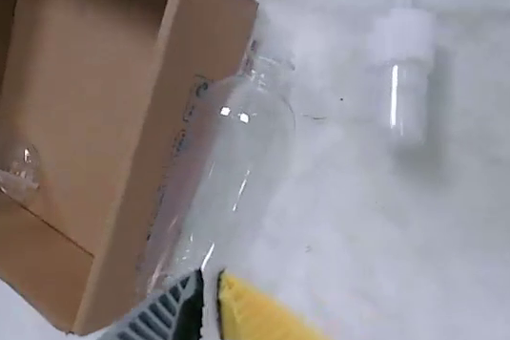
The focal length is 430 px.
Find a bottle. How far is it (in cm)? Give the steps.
Position in the image: (400, 44)
Opposite edges: (372, 67), (432, 67)
Span in pixels = 432 − 372 = 60 px
Actual span ≈ 2.3 cm
Depth = focal length × actual span / span in pixels = 430 × 2.3 / 60 = 16.5 cm
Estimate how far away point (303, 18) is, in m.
0.19
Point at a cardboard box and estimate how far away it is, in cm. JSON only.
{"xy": [84, 74], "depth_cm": 28.8}
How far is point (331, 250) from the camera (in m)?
0.21
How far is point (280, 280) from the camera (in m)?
0.23
